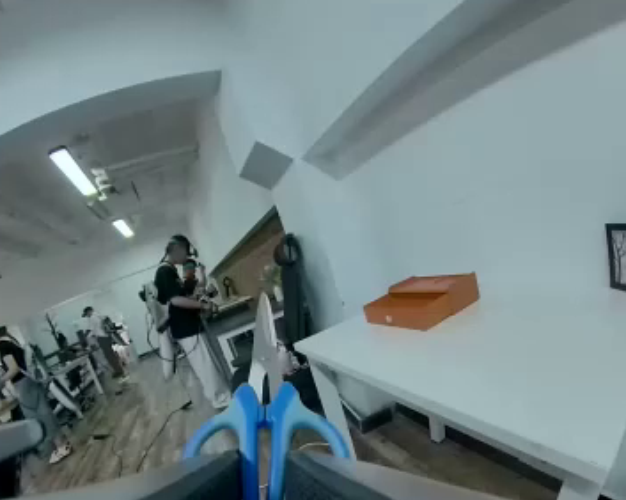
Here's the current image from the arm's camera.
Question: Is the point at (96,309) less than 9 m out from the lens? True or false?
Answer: True.

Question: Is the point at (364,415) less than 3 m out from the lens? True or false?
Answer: True.

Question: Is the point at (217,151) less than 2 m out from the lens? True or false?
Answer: False.

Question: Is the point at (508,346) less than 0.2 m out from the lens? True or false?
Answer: False.

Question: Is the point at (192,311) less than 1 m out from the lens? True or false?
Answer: False.

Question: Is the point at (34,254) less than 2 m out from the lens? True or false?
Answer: False.

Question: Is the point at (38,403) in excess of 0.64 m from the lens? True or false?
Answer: True.

